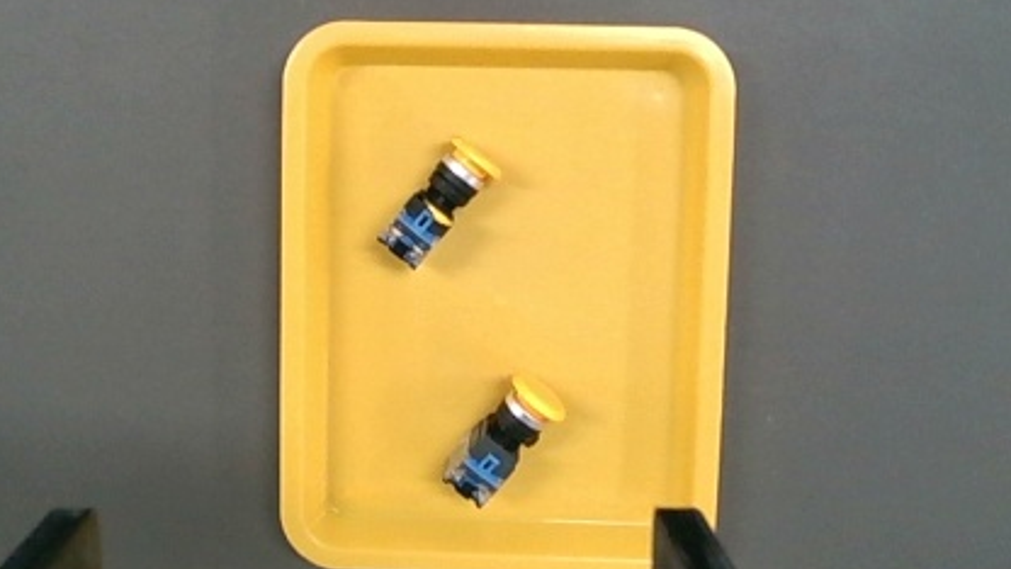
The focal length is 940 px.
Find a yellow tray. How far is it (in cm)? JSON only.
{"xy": [577, 278], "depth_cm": 58.9}
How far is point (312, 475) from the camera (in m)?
0.592
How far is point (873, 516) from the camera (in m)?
0.594
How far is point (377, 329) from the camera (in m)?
0.596
